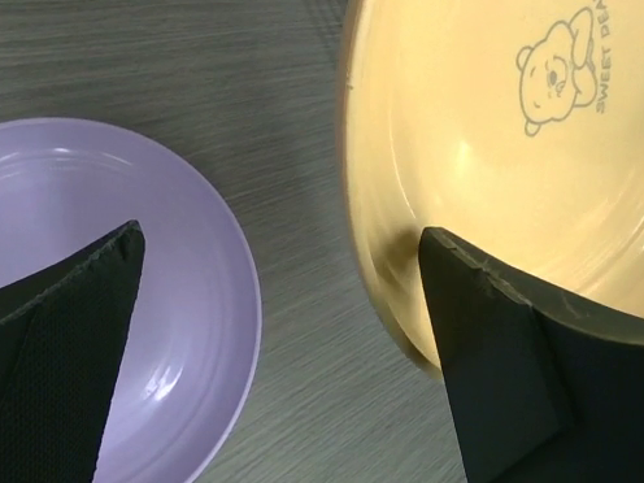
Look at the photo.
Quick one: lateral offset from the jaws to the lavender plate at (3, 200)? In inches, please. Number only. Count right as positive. -5.7
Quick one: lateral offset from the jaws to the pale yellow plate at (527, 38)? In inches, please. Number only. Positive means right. 2.9
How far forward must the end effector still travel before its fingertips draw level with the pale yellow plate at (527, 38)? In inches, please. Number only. 1.8
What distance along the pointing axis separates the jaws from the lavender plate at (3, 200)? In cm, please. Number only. 7.4
